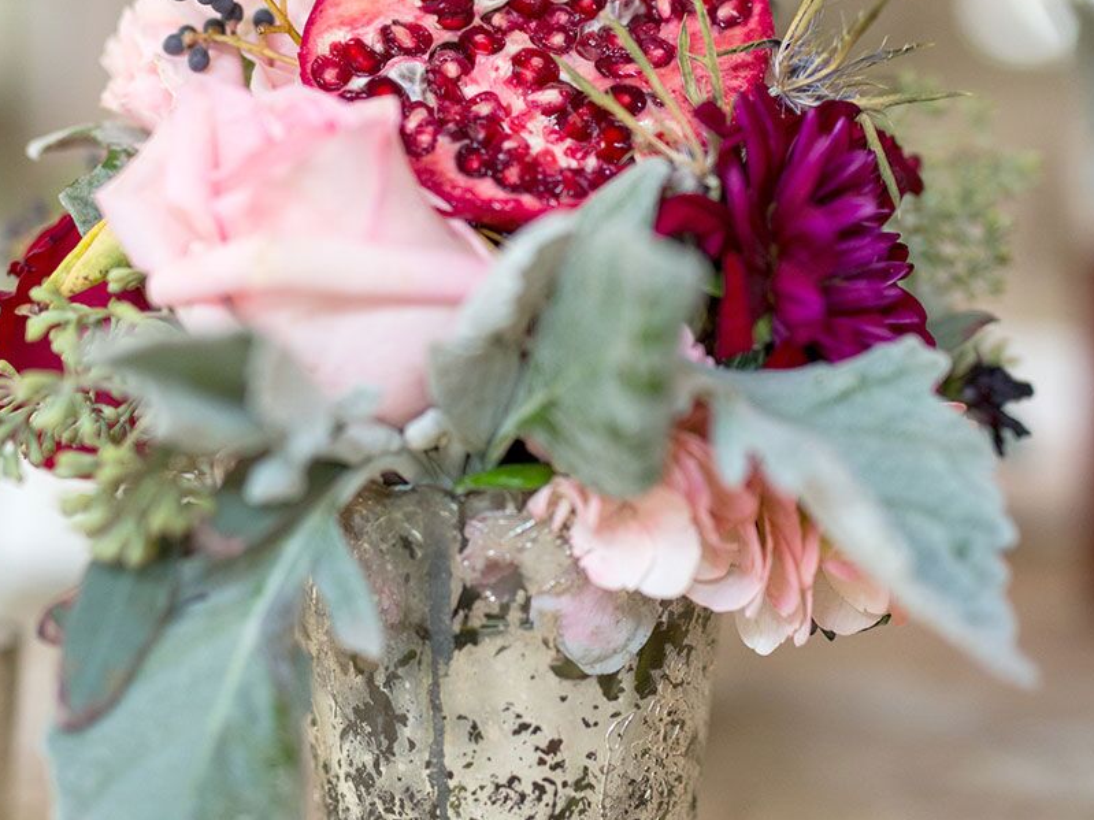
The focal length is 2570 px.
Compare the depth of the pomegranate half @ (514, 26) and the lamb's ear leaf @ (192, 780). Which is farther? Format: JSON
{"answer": "pomegranate half"}
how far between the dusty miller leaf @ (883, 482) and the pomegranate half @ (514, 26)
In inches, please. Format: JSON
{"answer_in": 4.8}
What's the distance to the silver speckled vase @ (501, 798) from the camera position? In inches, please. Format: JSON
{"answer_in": 19.3}
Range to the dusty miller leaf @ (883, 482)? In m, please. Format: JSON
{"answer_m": 0.432}
